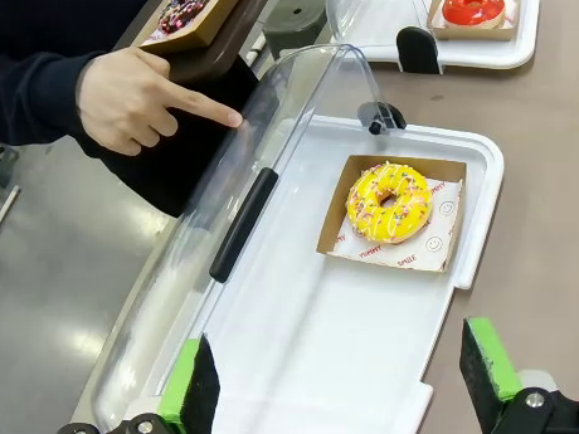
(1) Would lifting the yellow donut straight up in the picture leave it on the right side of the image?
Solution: Yes.
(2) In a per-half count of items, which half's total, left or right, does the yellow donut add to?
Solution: Right.
